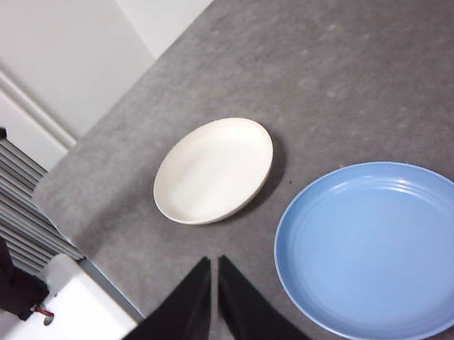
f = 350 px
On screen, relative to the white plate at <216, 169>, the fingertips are lower.
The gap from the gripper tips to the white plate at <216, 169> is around 0.426 meters.
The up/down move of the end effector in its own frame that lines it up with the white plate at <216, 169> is 0.104 meters down.
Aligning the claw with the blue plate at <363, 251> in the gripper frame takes 0.158 meters right and 0.127 meters down.
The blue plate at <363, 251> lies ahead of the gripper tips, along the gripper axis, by 0.213 meters.
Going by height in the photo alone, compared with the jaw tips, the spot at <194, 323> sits lower.
